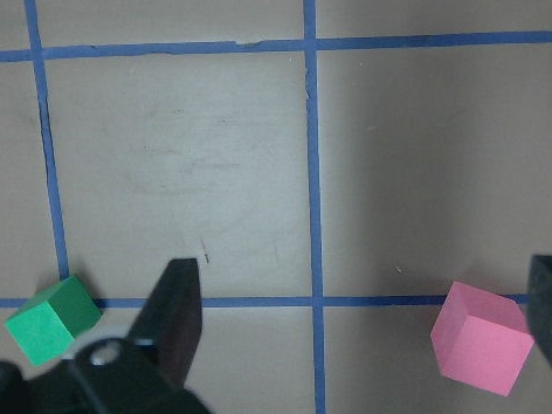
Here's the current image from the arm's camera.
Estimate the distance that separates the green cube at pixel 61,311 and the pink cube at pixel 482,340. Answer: Approx. 359 mm
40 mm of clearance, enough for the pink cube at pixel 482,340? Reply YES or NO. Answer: NO
